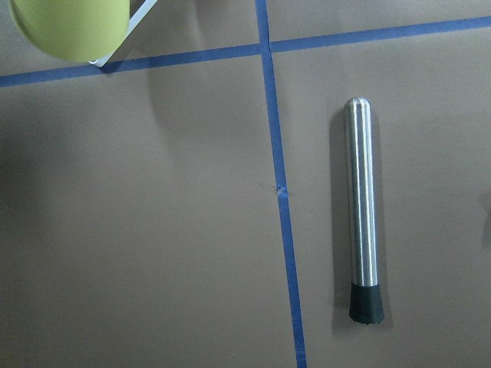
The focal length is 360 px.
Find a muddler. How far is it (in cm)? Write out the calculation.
Pixel: (362, 207)
Opposite edges: (361, 98), (366, 323)
Size in the image = sqrt((366 - 361)**2 + (323 - 98)**2) = 225 px
Physical size ~ 20.9 cm
Distance from the camera = focal length * physical size / size in the image = 360 * 20.9 / 225 = 33.4 cm
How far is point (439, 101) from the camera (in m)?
0.34
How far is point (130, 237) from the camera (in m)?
0.35
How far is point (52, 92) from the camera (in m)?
0.33
